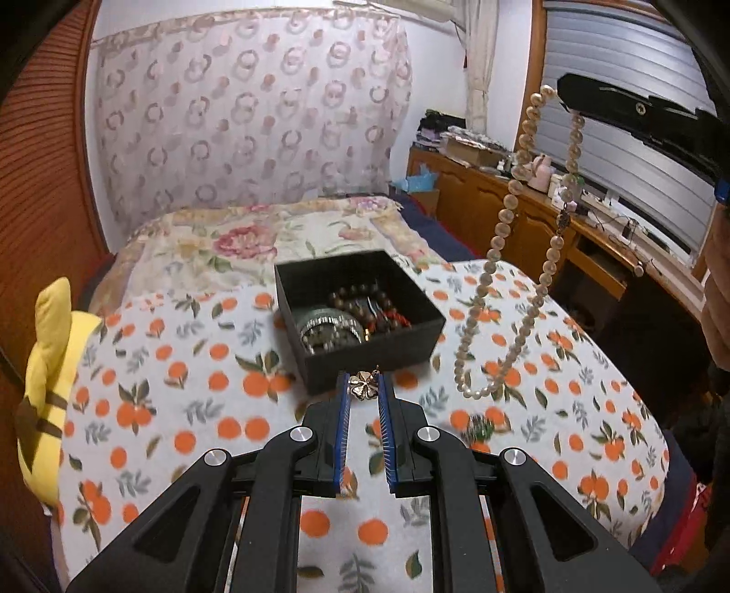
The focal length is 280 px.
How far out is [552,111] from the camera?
47.73 inches

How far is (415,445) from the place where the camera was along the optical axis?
7.6cm

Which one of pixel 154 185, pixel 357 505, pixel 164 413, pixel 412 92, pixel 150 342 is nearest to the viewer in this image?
pixel 357 505

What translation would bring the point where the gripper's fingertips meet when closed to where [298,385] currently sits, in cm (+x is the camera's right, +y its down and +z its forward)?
(-5.9, 3.2, 10.9)

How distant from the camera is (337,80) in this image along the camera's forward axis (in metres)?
1.478

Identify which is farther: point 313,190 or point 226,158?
point 313,190

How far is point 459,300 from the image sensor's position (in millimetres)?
364

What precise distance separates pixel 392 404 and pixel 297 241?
101.5 cm

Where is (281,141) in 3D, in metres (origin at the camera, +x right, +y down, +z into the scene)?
(-0.585, -1.189, 1.651)

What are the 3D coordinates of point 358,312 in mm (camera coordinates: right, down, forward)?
(-7, 2, 301)

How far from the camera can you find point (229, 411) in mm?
208

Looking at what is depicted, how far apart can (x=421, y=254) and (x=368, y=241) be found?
21.6 centimetres

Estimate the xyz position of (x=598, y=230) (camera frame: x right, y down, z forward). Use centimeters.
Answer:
(122.7, -42.3, 105.0)

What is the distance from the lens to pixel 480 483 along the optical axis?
63 mm

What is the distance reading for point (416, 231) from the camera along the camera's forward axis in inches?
47.50

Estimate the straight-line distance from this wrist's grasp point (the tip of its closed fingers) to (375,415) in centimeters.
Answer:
11.0

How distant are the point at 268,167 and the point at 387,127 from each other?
3.100 ft

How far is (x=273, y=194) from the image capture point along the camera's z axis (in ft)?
6.210

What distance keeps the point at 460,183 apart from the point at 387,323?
1.729 metres

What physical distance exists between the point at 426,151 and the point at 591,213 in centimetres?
128.9

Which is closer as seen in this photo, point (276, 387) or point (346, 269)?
point (276, 387)

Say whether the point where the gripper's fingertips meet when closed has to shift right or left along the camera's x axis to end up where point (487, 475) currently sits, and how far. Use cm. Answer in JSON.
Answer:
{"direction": "right", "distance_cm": 3.5}

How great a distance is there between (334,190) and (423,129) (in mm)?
903

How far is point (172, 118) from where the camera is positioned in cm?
118.8

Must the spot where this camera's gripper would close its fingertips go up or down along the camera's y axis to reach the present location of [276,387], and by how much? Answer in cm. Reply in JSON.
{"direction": "down", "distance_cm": 3.3}

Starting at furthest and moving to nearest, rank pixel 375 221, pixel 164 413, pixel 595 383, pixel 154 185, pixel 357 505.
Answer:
pixel 154 185 → pixel 375 221 → pixel 595 383 → pixel 164 413 → pixel 357 505
